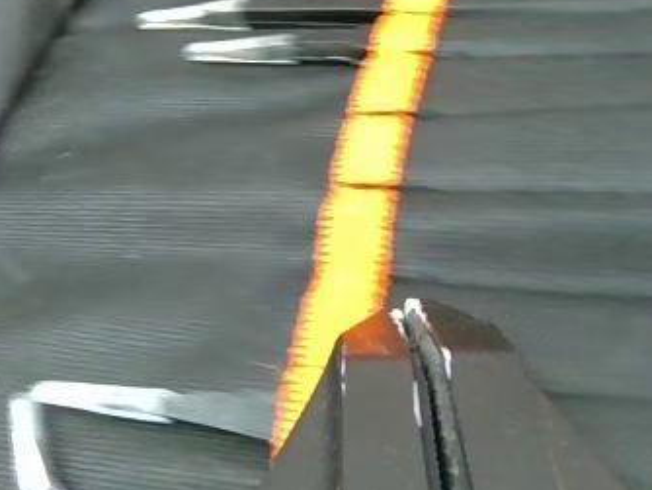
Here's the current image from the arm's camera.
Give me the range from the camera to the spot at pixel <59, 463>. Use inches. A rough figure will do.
4 in
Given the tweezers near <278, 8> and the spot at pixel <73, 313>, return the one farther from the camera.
the tweezers near <278, 8>
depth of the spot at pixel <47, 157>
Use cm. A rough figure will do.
15 cm
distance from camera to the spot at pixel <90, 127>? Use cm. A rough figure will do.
16 cm
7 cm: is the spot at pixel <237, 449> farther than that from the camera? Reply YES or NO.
YES
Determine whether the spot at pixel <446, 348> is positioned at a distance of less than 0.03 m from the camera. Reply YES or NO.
NO
